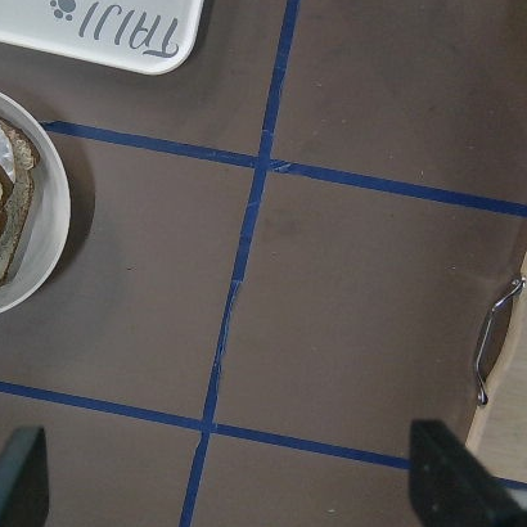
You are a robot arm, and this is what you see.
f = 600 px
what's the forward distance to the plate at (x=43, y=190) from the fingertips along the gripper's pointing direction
34.7 cm.
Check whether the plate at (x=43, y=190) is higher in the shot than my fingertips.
Yes.
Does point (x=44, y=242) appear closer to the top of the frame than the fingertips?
Yes.
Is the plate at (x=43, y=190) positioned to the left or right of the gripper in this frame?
Left.
